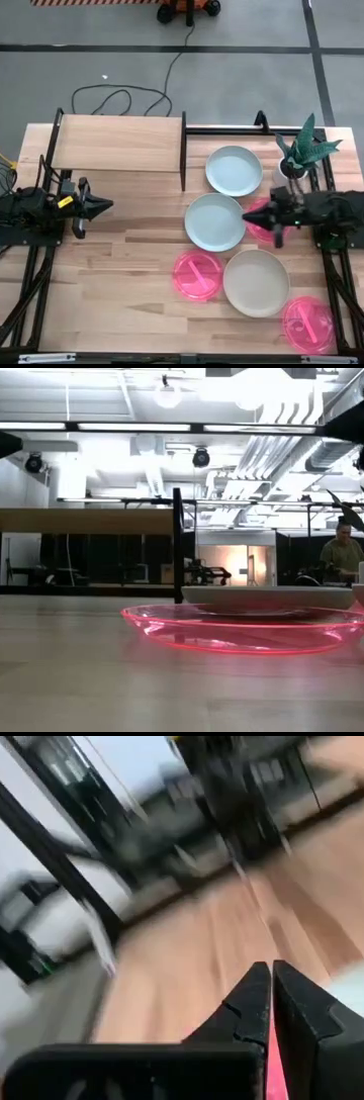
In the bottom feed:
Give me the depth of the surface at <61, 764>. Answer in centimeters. 287.4 cm.
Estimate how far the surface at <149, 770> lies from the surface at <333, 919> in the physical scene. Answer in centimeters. 263.9 cm.
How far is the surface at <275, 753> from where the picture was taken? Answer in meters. 0.478 m.
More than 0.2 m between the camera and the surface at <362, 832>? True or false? True.
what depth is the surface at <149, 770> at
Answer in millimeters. 2722 mm.
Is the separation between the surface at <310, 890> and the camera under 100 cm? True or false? True.
